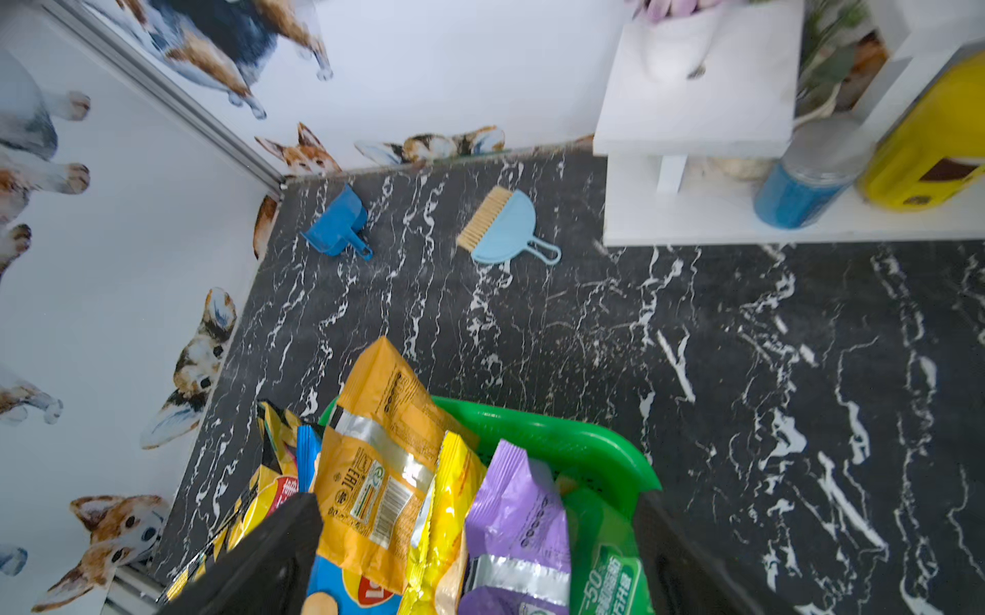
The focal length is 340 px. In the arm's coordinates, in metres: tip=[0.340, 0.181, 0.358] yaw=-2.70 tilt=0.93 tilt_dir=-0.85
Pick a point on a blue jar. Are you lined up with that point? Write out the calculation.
Blue jar: at (822, 163)
Spot straight below the gripper: (577, 486)
Gap right in the image: about 0.251 m
Gap up in the image: about 0.257 m
Image right, in the arm's axes = (cos(yaw), sin(yaw)) = (cos(-2.70), sin(-2.70)) = (-0.904, -0.427)
Image up, in the arm's axes = (-sin(yaw), cos(yaw)) = (0.427, -0.904)
Move = gap right * image right + gap up * image up = 0.251 * (-0.904, -0.427) + 0.257 * (0.427, -0.904) = (-0.117, -0.340) m
Goal = tip + move = (0.340, 0.181) + (-0.117, -0.340) = (0.223, -0.159) m
Length of the move = sqrt((-0.117)^2 + (-0.340)^2) = 0.360 m
Lined up (within 0.02 m)? 0.360 >= 0.02, so no
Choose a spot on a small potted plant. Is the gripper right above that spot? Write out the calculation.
Small potted plant: at (682, 22)
Spot straight below the gripper: (577, 486)
Gap right in the image: about 0.127 m
Gap up in the image: about 0.309 m
Image right, in the arm's axes = (cos(yaw), sin(yaw)) = (cos(-2.70), sin(-2.70)) = (-0.904, -0.427)
Image up, in the arm's axes = (-sin(yaw), cos(yaw)) = (0.427, -0.904)
Move = gap right * image right + gap up * image up = 0.127 * (-0.904, -0.427) + 0.309 * (0.427, -0.904) = (0.017, -0.334) m
Goal = tip + move = (0.340, 0.181) + (0.017, -0.334) = (0.357, -0.153) m
Length of the move = sqrt(0.017^2 + (-0.334)^2) = 0.334 m
Lined up (within 0.02 m)? 0.334 >= 0.02, so no
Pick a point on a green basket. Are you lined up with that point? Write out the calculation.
Green basket: at (583, 447)
Spot straight below the gripper: (577, 486)
Gap right in the image: about 0.011 m
Gap up in the image: about 0.033 m
Image right, in the arm's axes = (cos(yaw), sin(yaw)) = (cos(-2.70), sin(-2.70)) = (-0.904, -0.427)
Image up, in the arm's axes = (-sin(yaw), cos(yaw)) = (0.427, -0.904)
Move = gap right * image right + gap up * image up = 0.011 * (-0.904, -0.427) + 0.033 * (0.427, -0.904) = (0.004, -0.035) m
Goal = tip + move = (0.340, 0.181) + (0.004, -0.035) = (0.344, 0.146) m
Length of the move = sqrt(0.004^2 + (-0.035)^2) = 0.035 m
Lined up (within 0.02 m)? 0.035 >= 0.02, so no
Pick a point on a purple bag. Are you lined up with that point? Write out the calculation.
Purple bag: at (517, 577)
Spot straight below the gripper: (577, 486)
Gap right in the image: about -0.029 m
Gap up in the image: about -0.046 m
Image right, in the arm's axes = (cos(yaw), sin(yaw)) = (cos(-2.70), sin(-2.70)) = (-0.904, -0.427)
Image up, in the arm's axes = (-sin(yaw), cos(yaw)) = (0.427, -0.904)
Move = gap right * image right + gap up * image up = -0.029 * (-0.904, -0.427) + (-0.046) * (0.427, -0.904) = (0.007, 0.054) m
Goal = tip + move = (0.340, 0.181) + (0.007, 0.054) = (0.347, 0.235) m
Length of the move = sqrt(0.007^2 + 0.054^2) = 0.054 m
Lined up (within 0.02 m)? 0.054 >= 0.02, so no
